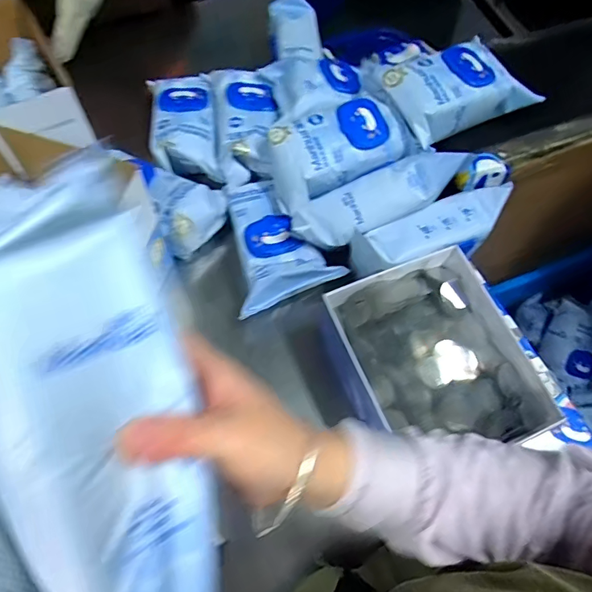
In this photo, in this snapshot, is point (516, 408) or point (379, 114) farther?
point (379, 114)

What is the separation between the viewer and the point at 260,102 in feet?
2.30

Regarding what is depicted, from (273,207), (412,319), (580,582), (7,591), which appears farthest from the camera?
(273,207)

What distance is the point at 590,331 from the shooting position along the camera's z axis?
41.19 inches

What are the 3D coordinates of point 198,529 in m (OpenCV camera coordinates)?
(-0.046, 0.110, 0.214)

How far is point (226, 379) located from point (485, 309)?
0.45m

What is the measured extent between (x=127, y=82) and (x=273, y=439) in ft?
3.17

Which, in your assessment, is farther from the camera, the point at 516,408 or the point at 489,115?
the point at 489,115

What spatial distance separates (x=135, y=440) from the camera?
209 millimetres

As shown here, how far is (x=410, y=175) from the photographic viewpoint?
59.5cm

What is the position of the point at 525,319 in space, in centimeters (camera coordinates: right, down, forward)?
(57.7, 5.8, 114.1)

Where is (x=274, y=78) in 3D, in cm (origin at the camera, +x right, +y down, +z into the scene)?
(-3.3, -33.9, 70.7)

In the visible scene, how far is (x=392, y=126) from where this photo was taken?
0.63m

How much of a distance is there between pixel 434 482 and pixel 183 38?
1056 millimetres

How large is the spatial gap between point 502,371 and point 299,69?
520mm

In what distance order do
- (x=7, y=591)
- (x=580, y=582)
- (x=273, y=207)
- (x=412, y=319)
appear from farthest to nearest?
1. (x=273, y=207)
2. (x=412, y=319)
3. (x=7, y=591)
4. (x=580, y=582)

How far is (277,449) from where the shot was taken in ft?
0.75

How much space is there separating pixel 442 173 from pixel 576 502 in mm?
420

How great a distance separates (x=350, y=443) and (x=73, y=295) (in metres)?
0.48

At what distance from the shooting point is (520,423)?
525 mm

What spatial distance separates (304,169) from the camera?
614 millimetres

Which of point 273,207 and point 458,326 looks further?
point 273,207

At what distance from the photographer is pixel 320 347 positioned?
650mm
